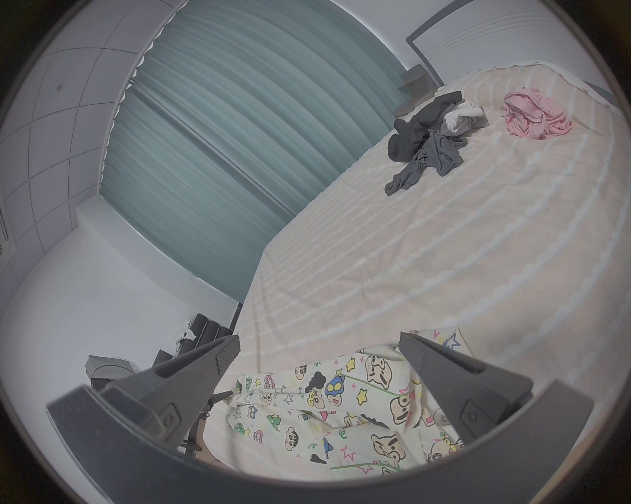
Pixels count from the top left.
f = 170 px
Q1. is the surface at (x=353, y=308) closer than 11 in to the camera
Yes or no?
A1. No.

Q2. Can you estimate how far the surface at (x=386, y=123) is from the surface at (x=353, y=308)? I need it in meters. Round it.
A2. Around 1.58 m.

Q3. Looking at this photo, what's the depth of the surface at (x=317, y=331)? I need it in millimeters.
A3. Maybe 396 mm.

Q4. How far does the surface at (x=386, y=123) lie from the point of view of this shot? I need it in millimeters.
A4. 1187 mm or so.

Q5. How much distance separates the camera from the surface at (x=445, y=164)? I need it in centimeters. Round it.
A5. I'd estimate 36 cm.

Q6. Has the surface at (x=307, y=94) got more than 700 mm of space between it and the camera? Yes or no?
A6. Yes.

